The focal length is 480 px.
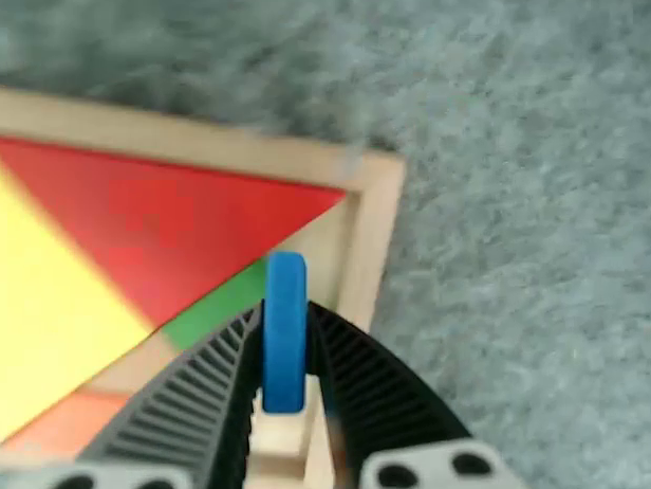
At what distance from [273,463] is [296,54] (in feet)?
0.43

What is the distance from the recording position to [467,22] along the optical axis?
12.0 cm

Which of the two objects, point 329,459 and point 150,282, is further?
point 329,459

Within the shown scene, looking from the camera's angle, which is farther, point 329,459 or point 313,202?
point 329,459

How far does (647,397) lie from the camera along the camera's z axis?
0.517 feet

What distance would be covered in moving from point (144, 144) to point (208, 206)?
0.074 ft

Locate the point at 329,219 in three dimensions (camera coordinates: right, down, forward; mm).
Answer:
(1, -7, 138)

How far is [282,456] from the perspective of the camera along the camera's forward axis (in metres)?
0.17

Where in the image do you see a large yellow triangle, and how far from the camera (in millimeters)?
[43,322], 142 millimeters

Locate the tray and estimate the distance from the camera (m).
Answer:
(373,232), 0.131 m

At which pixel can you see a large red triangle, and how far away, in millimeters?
[180, 232], 132 millimeters

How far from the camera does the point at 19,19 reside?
0.12 m

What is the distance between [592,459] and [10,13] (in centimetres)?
22.7

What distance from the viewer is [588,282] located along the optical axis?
0.469 ft

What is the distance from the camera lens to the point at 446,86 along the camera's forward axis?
0.411 feet

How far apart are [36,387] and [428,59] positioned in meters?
0.15

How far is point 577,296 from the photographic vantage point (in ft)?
0.47

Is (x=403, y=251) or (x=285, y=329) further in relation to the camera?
(x=403, y=251)

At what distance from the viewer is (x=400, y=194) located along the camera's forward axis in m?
0.14

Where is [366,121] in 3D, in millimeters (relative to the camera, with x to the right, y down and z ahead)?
(11, -33, 129)
